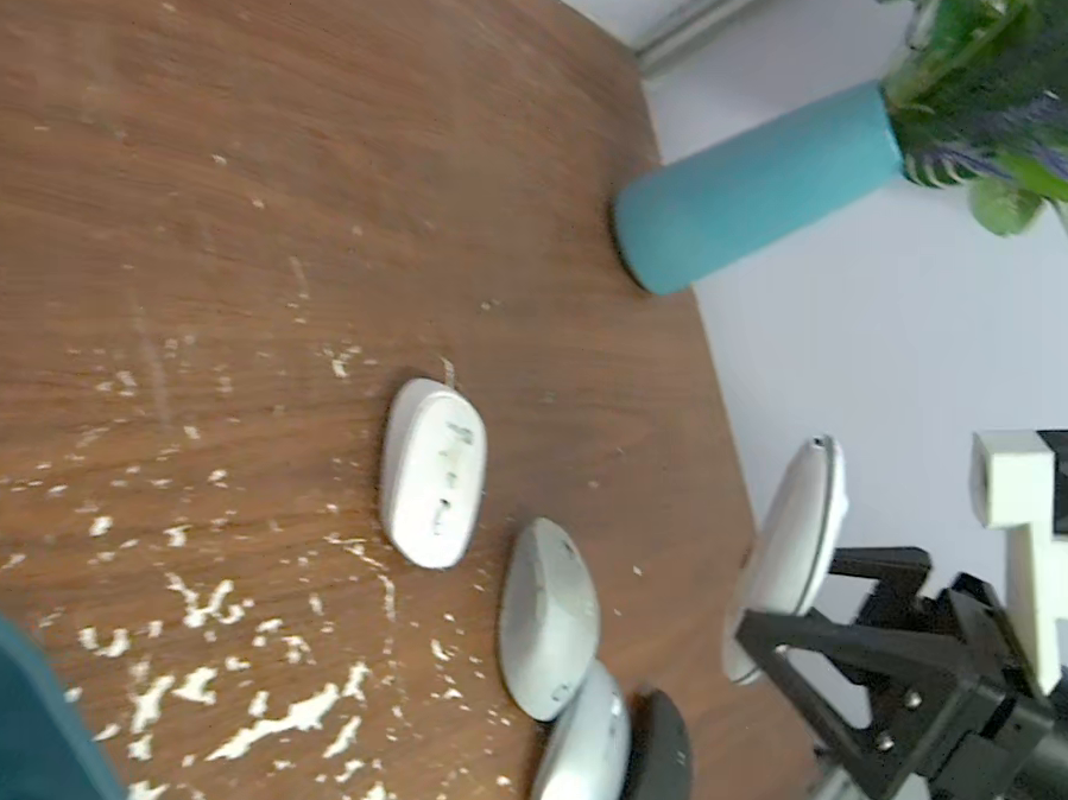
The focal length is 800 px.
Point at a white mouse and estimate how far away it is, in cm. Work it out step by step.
Position in the image: (547, 630)
Edges: (500, 612), (600, 630)
Size in pixels = sqrt((600 - 500)^2 + (630 - 612)^2) = 102 px
Physical size ≈ 5.9 cm
Depth = focal length * physical size / size in pixels = 800 * 5.9 / 102 = 46.3 cm
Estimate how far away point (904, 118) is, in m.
0.558
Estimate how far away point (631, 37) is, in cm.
84.3
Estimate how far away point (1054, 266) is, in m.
0.643
